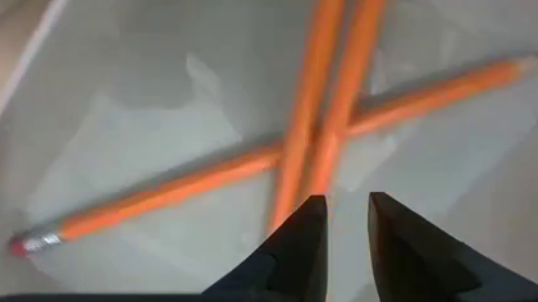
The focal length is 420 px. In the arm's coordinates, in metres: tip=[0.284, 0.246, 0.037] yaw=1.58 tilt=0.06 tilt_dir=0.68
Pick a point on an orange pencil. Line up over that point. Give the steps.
Orange pencil: at (361, 37)
Where the gripper would land: (333, 153)
Offset right in the image ≈ 0.009 m
Offset up in the image ≈ 0.038 m
Image right, in the arm's axes = (cos(yaw), sin(yaw)) = (cos(1.58), sin(1.58)) = (-0.009, 1.000)
Image up, in the arm's axes = (-sin(yaw), cos(yaw)) = (-1.000, -0.009)
Move = offset right · image right + offset up · image up = 0.009 · (-0.009, 1.000) + 0.038 · (-1.000, -0.009) = (-0.038, 0.009) m
New position = tip + move = (0.284, 0.246) + (-0.038, 0.009) = (0.246, 0.255) m
Length of the move = √((-0.038)² + 0.009²) = 0.039 m
Lined up before the move (within 0.02 m)? 0.039 ≥ 0.02, so no
